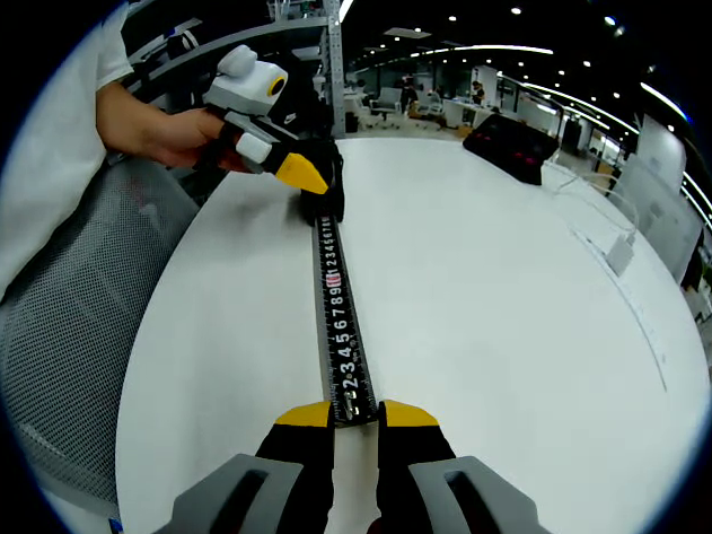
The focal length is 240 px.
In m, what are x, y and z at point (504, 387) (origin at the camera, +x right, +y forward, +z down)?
(0.097, 0.118, 0.076)

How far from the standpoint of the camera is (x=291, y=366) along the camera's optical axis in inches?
5.46

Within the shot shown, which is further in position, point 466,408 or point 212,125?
point 212,125

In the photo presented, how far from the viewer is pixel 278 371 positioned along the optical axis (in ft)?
0.445

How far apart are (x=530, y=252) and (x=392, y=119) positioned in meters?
4.993

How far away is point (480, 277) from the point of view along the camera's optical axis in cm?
18.5

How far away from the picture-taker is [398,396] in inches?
4.83

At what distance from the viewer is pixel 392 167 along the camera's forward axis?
38.6 cm

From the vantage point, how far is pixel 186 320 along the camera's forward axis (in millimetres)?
164

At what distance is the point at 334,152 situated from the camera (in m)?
0.229

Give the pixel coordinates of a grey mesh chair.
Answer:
(71, 334)

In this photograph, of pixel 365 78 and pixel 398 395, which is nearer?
pixel 398 395

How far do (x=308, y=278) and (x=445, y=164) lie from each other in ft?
1.195

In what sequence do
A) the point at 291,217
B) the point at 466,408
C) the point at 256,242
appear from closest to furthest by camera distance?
the point at 466,408, the point at 256,242, the point at 291,217

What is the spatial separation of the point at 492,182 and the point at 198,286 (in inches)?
17.77

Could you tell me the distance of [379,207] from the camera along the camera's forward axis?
281 mm

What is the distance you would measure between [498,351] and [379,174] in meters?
0.312

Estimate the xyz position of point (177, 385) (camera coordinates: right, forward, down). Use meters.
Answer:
(-0.130, 0.122, 0.083)

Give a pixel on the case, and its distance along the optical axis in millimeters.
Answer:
(330, 189), 233 millimeters
